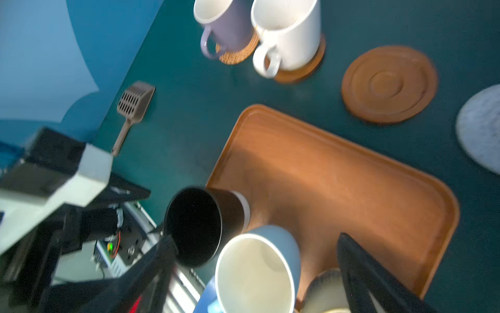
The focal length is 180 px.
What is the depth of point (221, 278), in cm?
18.5
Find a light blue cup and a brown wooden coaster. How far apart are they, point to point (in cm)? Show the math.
Light blue cup: pixel (257, 269), depth ≈ 23.9 cm
Brown wooden coaster: pixel (389, 82), depth ≈ 24.8 cm
Gap in the image plane ≈ 30.5 cm
Depth gap = 24.8 - 23.9 = 0.9 cm
Distance = sqrt(gap in the image plane^2 + depth gap^2) = sqrt(30.5^2 + 0.9^2) = 30.5 cm
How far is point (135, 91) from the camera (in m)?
0.457
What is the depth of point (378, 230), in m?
0.223
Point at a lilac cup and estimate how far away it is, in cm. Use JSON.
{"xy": [223, 16], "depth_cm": 29.1}
